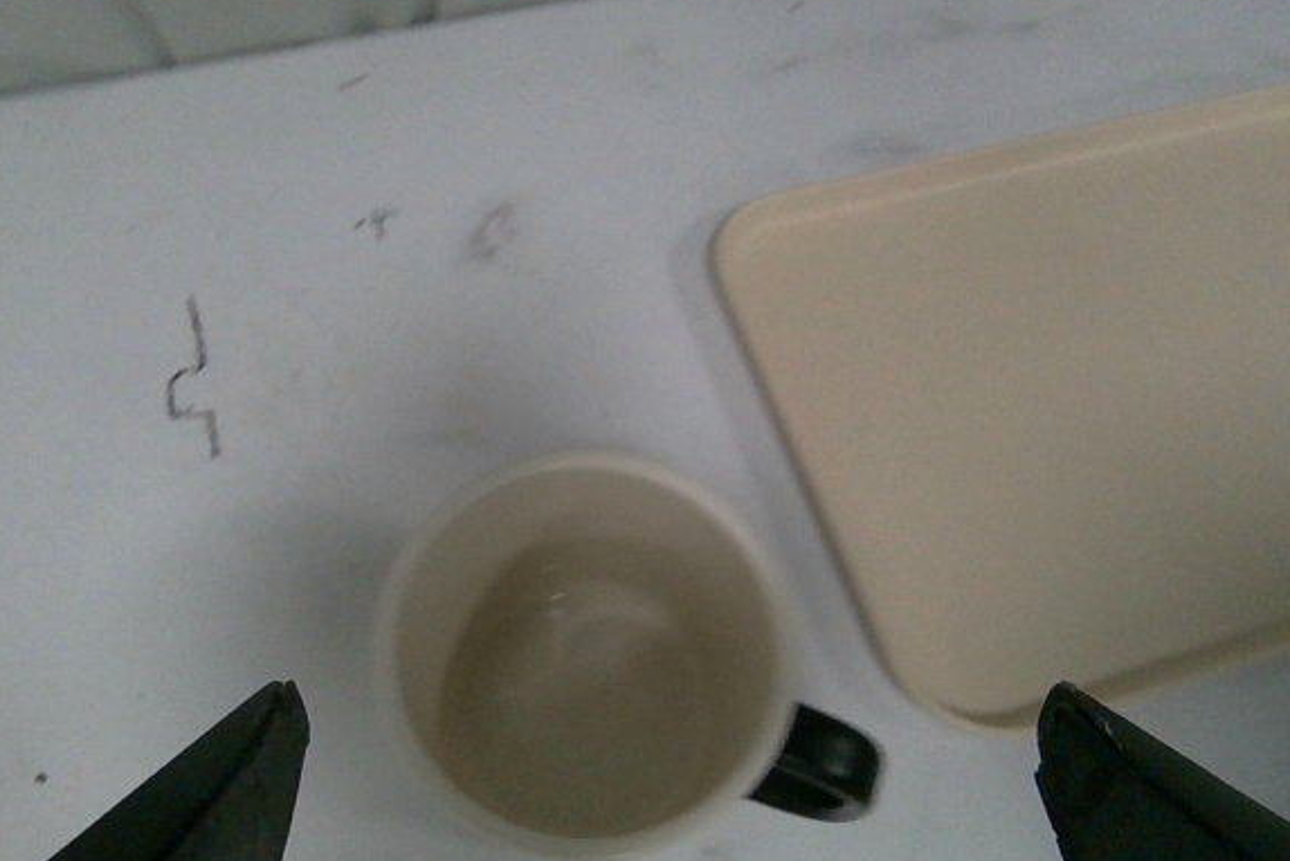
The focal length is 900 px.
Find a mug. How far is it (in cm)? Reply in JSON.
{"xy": [587, 673], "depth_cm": 28.5}
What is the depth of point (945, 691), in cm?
28.4
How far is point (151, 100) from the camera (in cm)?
38.4
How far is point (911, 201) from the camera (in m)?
0.365
